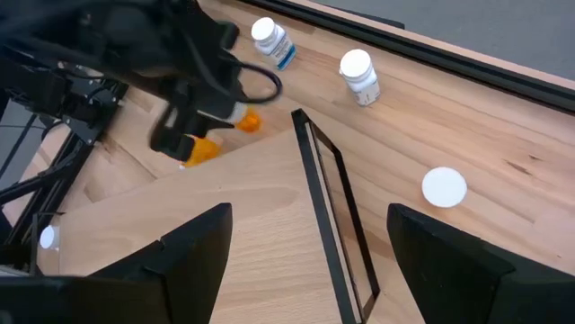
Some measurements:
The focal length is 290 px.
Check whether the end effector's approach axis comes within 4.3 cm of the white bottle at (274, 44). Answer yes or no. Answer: no
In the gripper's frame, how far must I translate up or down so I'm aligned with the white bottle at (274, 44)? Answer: up 6.9 cm
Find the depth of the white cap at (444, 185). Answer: 32.3 cm
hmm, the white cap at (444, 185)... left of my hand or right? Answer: right
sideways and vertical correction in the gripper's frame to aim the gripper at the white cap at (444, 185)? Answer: right 16.6 cm / down 8.1 cm
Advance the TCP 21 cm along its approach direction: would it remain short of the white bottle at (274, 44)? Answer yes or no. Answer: yes
